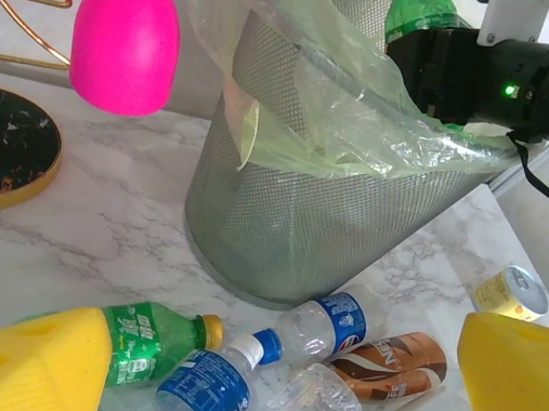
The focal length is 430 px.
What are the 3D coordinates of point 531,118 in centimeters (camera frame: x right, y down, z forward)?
(15.8, -5.4, 25.6)

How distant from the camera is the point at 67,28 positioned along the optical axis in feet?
1.598

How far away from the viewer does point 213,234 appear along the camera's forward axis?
40.9 centimetres

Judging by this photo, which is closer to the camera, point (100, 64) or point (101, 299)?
point (100, 64)

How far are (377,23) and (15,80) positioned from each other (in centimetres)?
41.9

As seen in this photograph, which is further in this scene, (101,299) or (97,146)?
(97,146)

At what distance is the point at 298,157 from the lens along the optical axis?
283 millimetres

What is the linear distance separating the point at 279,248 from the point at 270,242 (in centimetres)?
1.0

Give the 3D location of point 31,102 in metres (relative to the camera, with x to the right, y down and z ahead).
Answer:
(-0.267, -0.114, 0.464)

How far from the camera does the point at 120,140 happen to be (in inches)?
20.17

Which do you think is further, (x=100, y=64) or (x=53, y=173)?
(x=53, y=173)

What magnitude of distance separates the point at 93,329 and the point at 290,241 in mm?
274

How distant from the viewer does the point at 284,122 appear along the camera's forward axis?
10.80 inches

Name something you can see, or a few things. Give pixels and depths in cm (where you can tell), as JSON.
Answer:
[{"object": "pink goblet", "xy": [125, 35], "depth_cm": 29.7}, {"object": "blue-labelled clear bottle", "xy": [206, 386]}, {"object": "brown-labelled bottle", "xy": [390, 359], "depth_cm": 41.4}]

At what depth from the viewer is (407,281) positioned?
575 mm

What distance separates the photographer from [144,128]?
540mm

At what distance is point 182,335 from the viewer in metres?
0.353

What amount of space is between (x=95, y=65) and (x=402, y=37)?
0.233 meters
